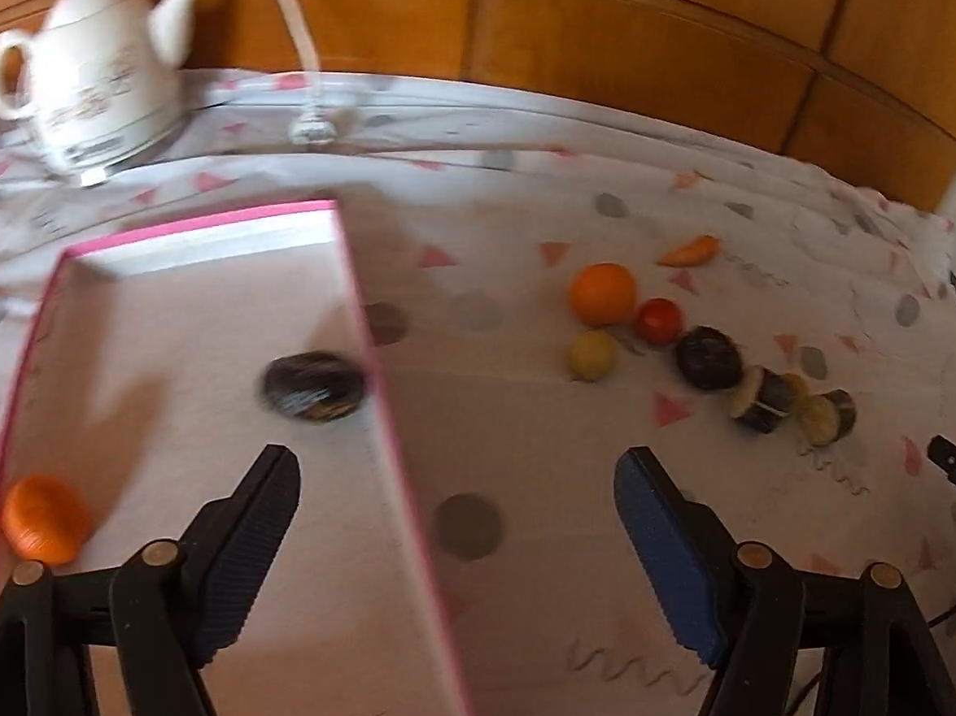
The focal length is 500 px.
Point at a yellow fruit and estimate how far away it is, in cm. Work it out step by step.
Location: (592, 357)
Edge pixels: (592, 330), (592, 381)
Apparent span = 381 - 330 = 51 px
Physical span ~ 2.7 cm
Depth = focal length * physical span / apparent span = 500 * 2.7 / 51 = 26.5 cm
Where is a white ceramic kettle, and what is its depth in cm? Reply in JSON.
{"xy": [104, 55], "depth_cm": 28.8}
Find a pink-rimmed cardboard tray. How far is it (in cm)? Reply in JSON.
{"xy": [339, 697], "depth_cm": 14.0}
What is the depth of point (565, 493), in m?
0.214
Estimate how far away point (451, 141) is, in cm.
41.5
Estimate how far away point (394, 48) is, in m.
0.439
